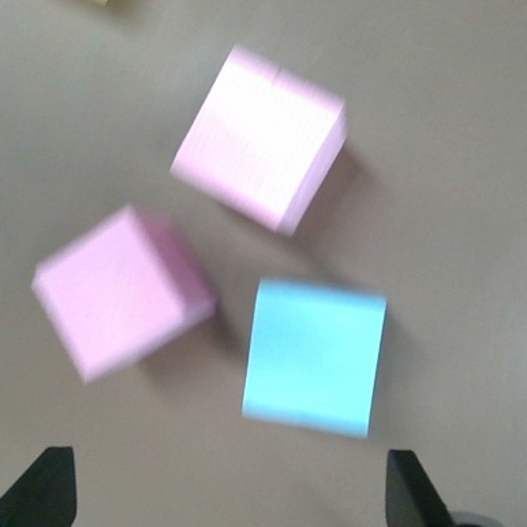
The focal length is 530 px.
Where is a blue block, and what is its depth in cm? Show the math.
Location: (313, 354)
Opposite edges: (249, 348), (377, 367)
Size in the image = sqrt((377 - 249)**2 + (367 - 348)**2) = 129 px
True size ~ 5.9 cm
Distance = focal length * true size / size in the image = 530 * 5.9 / 129 = 24.2 cm
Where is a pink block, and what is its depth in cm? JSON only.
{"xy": [119, 291], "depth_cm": 26.4}
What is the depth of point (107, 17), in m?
0.327
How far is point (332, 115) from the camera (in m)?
0.239
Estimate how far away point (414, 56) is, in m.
0.291
